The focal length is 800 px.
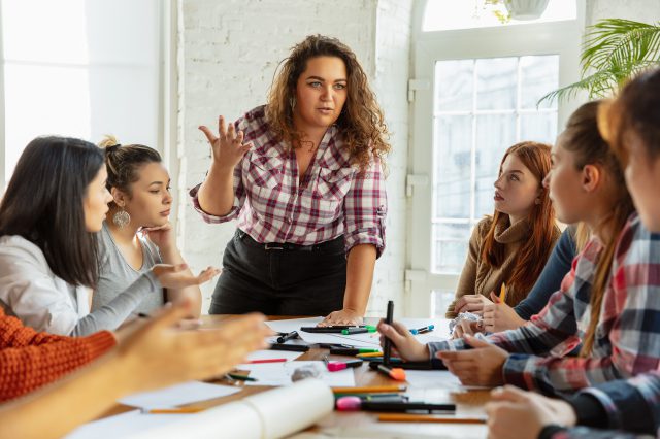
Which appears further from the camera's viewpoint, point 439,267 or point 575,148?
point 439,267

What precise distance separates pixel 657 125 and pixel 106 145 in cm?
198

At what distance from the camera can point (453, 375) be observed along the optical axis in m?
1.58

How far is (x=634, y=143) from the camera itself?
1138 millimetres

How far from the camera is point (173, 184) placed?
417 centimetres

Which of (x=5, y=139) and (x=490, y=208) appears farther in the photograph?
(x=490, y=208)

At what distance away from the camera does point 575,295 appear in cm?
146

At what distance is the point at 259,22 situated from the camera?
13.5 ft

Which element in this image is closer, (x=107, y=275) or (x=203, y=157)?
(x=107, y=275)

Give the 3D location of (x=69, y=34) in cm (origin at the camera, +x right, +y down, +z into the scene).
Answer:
(-128, -91, 390)

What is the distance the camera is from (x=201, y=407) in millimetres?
1308

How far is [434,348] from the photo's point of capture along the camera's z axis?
166 centimetres

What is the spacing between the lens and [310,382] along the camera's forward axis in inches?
50.8

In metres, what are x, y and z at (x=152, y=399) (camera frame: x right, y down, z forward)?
(-0.31, 0.31, 1.38)

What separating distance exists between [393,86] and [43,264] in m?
2.83

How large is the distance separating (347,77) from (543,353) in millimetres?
1307

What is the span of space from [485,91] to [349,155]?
2.01m

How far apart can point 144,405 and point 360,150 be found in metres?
1.41

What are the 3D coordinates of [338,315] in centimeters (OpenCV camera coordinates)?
(3, 28, 227)

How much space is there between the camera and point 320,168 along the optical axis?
2.56 m

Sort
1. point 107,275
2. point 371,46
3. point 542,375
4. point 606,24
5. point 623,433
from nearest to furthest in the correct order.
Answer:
point 623,433 < point 542,375 < point 107,275 < point 606,24 < point 371,46

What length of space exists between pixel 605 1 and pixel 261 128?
221 cm

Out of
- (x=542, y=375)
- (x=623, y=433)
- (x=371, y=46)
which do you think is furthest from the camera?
(x=371, y=46)
